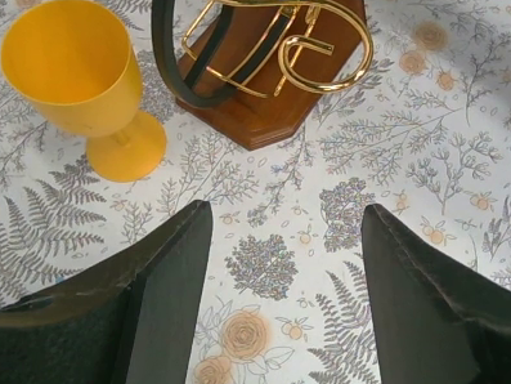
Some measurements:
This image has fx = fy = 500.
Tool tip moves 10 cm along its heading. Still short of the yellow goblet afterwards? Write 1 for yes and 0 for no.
1
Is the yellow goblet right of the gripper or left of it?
Left.
